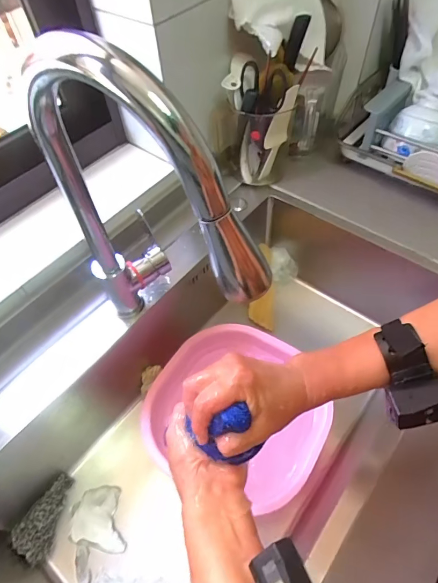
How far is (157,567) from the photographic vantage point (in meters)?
0.537

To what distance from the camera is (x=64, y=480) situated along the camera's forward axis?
1.966 feet

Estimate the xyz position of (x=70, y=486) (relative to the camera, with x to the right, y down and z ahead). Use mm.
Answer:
(-244, 322, 607)

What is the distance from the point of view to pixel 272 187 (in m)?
0.728

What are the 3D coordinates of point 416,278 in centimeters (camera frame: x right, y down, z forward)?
(40.0, -2.6, 74.7)

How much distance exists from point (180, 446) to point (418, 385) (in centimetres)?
22.4

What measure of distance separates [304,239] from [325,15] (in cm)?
42.5

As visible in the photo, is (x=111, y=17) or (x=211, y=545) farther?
(x=111, y=17)

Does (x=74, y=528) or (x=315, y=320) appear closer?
(x=74, y=528)

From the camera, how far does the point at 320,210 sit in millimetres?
702

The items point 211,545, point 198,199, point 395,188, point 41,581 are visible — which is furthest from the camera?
point 395,188

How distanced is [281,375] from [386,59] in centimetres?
73.6

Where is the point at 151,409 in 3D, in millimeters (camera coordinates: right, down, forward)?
(-108, 187, 585)

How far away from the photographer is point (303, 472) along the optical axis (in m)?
0.531

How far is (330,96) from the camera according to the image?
0.707 m

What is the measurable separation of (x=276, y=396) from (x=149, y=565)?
0.395 metres

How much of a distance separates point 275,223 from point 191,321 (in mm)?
310

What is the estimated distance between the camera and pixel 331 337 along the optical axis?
0.822 m

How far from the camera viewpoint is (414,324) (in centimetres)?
34.4

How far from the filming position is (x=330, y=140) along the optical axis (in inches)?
31.98

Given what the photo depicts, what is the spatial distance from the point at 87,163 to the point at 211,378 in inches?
18.45

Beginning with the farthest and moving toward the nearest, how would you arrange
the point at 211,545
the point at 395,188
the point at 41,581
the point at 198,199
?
1. the point at 395,188
2. the point at 41,581
3. the point at 211,545
4. the point at 198,199

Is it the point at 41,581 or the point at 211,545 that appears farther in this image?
the point at 41,581
